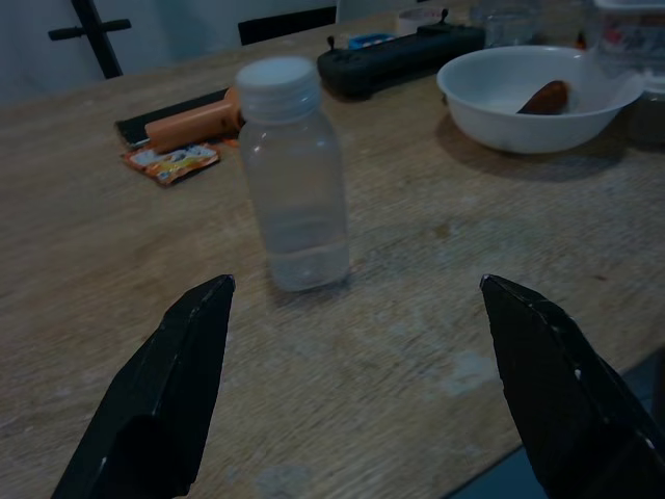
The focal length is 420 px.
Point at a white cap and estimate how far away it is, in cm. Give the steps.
Position in the image: (278, 85)
Edge pixels: (239, 97), (318, 82)
Span in pixels = √((318 − 239)² + (97 − 82)²) = 80 px
True span ≈ 3.6 cm
Distance from the camera = focal length × true span ÷ span in pixels = 420 × 3.6 ÷ 80 = 18.9 cm
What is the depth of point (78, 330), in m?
0.26
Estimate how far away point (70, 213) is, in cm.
35.9
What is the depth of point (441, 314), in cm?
24.1
